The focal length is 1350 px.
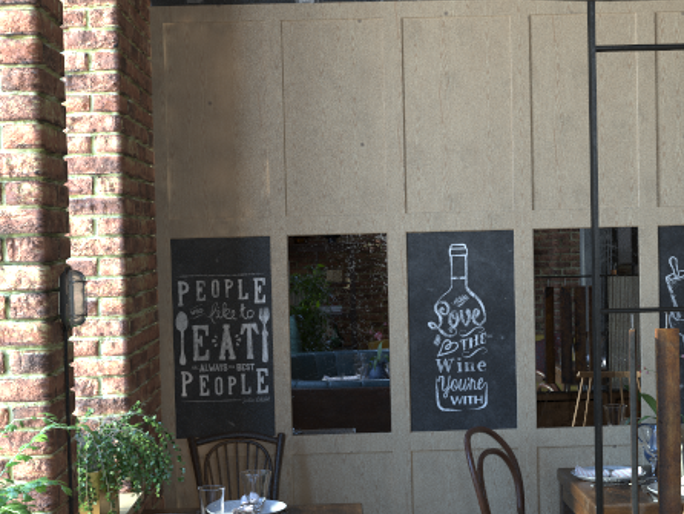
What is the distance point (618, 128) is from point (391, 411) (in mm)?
1391

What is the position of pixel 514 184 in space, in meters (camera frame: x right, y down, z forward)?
(0.66, -0.27, 5.17)

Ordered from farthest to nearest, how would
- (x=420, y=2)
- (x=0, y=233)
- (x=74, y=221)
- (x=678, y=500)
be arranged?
(x=420, y=2), (x=74, y=221), (x=678, y=500), (x=0, y=233)

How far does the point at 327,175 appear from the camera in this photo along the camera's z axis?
5.17 m

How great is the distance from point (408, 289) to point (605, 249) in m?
0.77

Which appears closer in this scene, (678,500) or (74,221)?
(678,500)

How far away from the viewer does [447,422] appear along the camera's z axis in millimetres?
5183

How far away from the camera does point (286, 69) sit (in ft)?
16.9

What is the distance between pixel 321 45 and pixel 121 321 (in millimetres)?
1432

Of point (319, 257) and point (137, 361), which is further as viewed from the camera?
point (319, 257)

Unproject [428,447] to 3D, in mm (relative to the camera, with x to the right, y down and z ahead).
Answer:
(335, 732, 5176)

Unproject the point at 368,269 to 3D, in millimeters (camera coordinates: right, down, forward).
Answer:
(103, 48, 5175)

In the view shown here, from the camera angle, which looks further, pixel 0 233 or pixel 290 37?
pixel 290 37

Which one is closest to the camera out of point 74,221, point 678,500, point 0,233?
point 0,233

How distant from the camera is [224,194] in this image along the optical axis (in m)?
5.17

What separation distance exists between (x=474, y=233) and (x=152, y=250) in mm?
1222

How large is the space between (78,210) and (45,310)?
1.25m

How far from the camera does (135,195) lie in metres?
4.64

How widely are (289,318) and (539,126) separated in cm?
120

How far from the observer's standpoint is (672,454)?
3433 millimetres

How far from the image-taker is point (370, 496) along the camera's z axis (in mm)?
5183

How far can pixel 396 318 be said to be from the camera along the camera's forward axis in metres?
5.17

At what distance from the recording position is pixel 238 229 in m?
5.16
